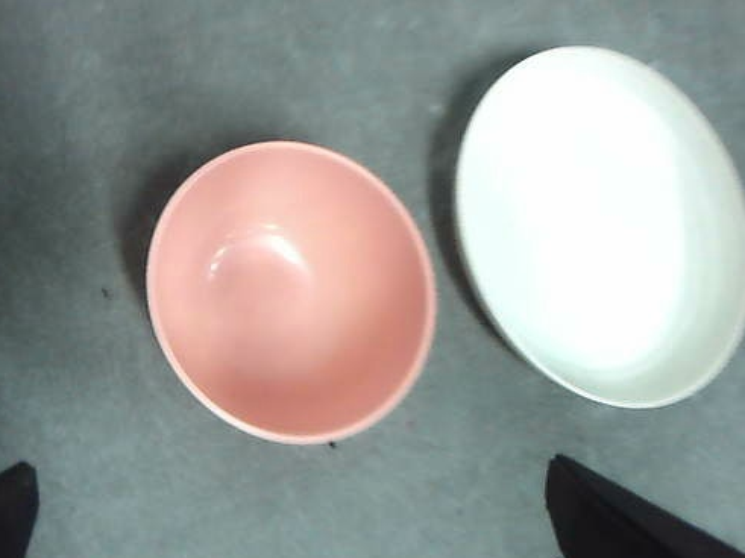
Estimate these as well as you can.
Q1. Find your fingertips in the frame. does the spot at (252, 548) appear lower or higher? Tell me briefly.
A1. The spot at (252, 548) is lower in the frame.

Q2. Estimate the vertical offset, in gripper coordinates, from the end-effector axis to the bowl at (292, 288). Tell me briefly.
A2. Move the gripper 1.3 inches down.

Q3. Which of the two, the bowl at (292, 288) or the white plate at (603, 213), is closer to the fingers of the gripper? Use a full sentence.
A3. Among the bowl at (292, 288) and the white plate at (603, 213), the end effector's fingertips are closer to the bowl.

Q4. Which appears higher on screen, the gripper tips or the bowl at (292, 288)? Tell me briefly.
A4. The bowl at (292, 288) is higher in the image.

